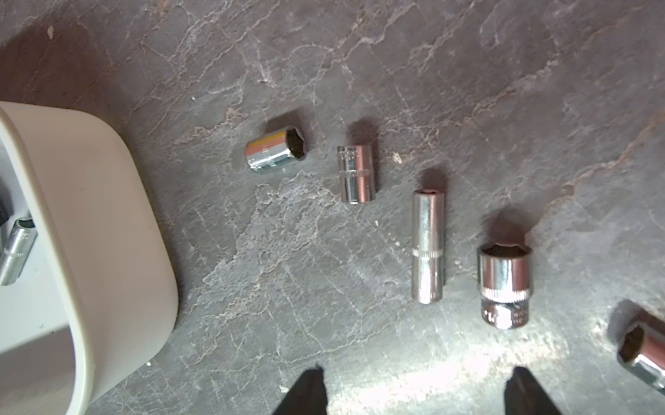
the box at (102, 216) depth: 0.22 meters
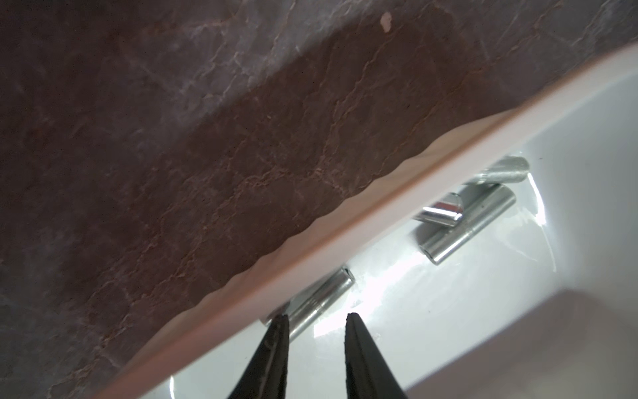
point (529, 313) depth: 0.12 meters
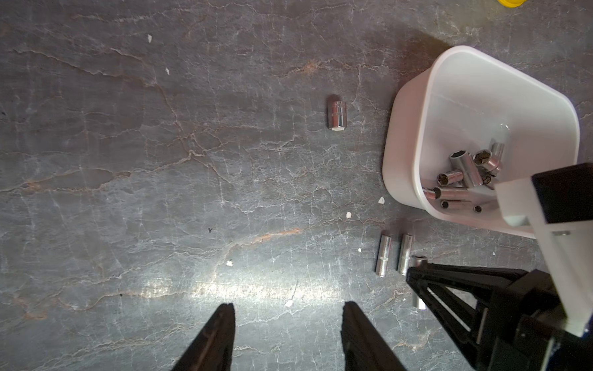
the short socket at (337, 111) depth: 0.24 meters
